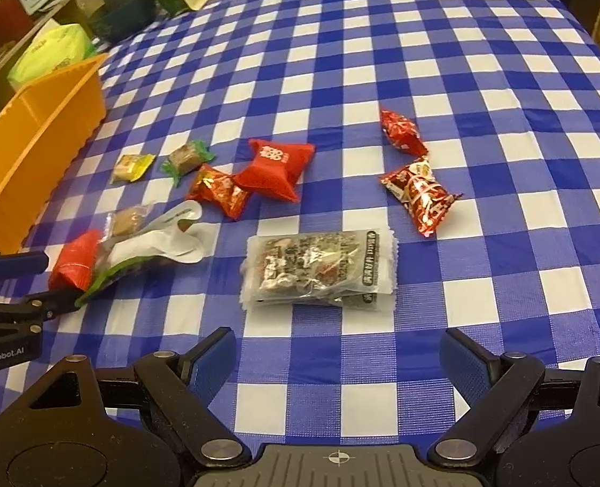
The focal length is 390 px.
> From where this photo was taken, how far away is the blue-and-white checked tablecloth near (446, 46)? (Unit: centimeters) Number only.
32.6
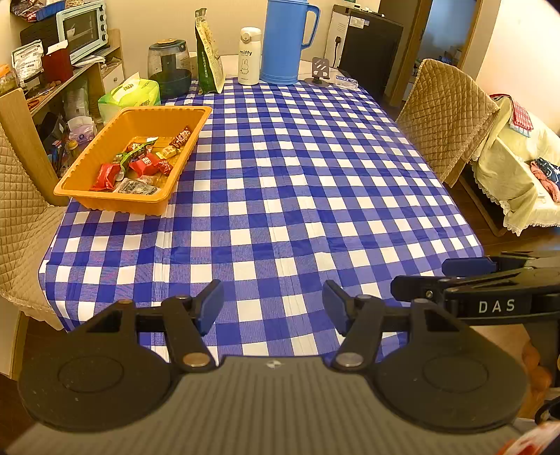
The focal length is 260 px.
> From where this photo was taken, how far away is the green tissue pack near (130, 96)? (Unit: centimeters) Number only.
48.9
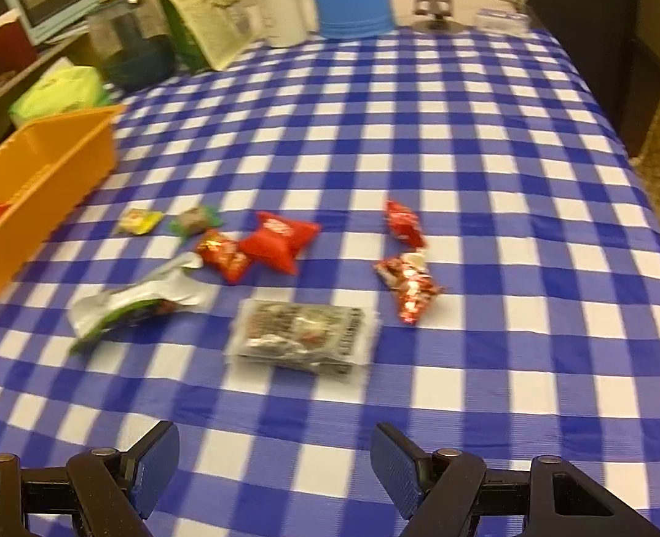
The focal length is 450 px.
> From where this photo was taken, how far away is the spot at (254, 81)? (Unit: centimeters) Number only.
58.0
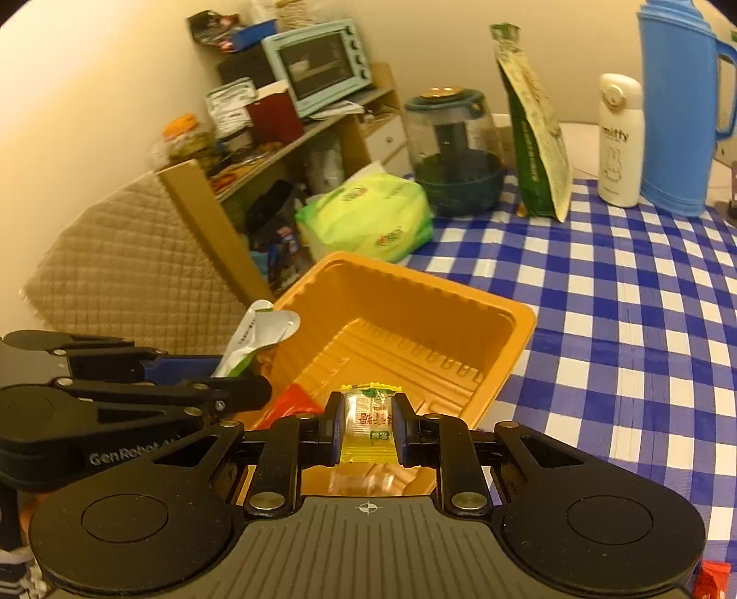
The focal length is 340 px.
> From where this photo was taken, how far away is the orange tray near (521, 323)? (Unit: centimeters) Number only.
22.2
